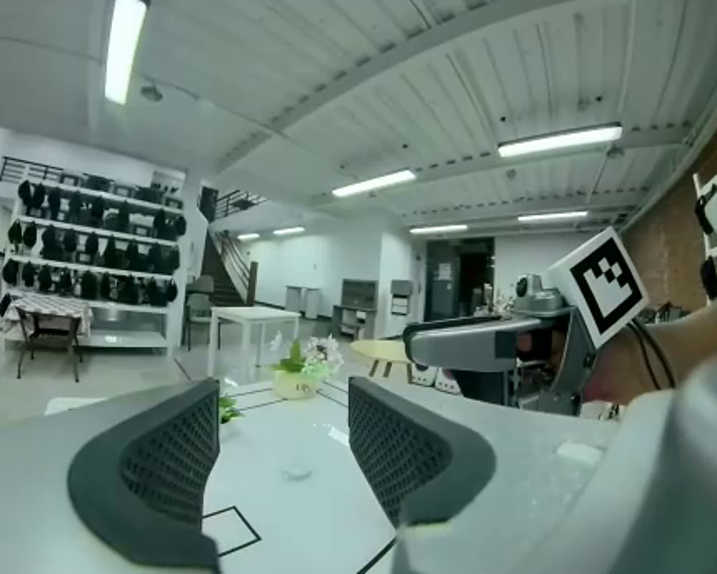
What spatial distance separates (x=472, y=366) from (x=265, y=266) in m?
6.557

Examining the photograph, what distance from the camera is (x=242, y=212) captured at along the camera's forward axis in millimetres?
5194

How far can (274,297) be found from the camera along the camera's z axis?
6.156 metres

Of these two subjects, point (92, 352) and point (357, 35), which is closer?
point (357, 35)

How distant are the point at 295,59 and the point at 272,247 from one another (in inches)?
196.81

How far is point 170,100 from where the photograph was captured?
1.735 metres

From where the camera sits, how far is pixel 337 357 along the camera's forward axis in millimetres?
693

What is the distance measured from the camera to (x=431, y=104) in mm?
2178

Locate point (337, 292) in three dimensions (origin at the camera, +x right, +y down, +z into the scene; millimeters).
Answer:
(-462, 138, 5741)

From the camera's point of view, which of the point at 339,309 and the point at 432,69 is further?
the point at 339,309

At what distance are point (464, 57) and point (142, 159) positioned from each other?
393.3 cm

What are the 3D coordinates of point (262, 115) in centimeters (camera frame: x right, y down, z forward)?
(-98.1, -191.0, 227.0)

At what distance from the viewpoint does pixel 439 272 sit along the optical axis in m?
6.314

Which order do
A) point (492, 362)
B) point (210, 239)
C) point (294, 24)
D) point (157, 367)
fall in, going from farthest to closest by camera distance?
1. point (210, 239)
2. point (157, 367)
3. point (294, 24)
4. point (492, 362)

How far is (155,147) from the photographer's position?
2.434m

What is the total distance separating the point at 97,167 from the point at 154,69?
5.170m

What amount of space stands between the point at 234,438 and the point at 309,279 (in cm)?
552.1

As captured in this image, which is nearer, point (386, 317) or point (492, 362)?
point (492, 362)

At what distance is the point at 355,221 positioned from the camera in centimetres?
556.6

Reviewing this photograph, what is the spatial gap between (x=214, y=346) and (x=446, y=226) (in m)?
5.004

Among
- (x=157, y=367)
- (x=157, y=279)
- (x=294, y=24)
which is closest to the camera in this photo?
(x=294, y=24)

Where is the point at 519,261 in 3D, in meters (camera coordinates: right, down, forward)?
(3.842, -0.521, 5.834)

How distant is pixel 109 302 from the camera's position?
194.2 cm
